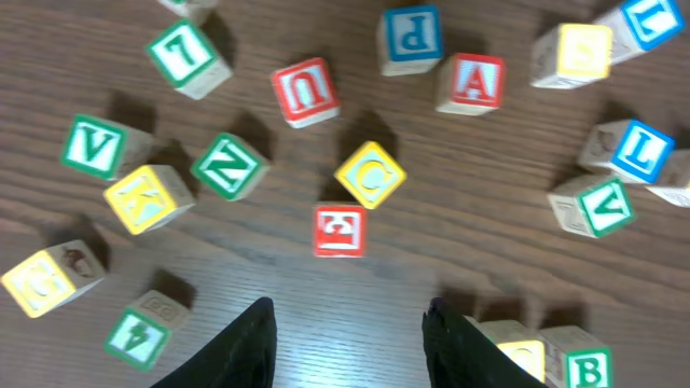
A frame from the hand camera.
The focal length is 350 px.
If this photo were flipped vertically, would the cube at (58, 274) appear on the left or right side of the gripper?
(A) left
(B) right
A
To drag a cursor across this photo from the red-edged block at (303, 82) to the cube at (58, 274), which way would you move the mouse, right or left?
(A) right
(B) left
B
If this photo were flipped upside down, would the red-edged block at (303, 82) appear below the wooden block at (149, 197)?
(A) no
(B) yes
B
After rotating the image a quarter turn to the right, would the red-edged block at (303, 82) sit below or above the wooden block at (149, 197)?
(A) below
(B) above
A
